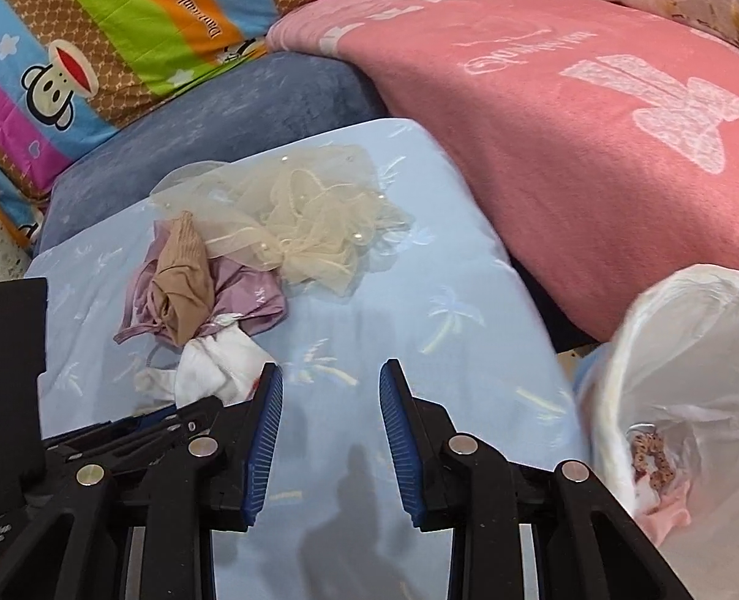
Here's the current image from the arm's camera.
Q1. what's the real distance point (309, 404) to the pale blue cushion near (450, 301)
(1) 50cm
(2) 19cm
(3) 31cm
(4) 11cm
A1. 4

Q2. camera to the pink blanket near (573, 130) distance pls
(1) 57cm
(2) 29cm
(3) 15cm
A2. 2

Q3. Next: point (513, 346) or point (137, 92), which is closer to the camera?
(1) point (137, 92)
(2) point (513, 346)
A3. 2

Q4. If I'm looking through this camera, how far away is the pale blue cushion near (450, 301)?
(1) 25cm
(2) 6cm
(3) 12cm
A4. 1

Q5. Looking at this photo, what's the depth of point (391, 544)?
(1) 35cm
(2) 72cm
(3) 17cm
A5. 3

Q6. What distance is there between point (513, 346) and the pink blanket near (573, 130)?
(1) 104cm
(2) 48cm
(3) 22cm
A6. 3

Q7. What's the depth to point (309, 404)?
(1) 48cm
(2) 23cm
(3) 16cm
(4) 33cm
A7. 2

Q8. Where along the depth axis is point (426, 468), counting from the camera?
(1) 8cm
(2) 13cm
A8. 1

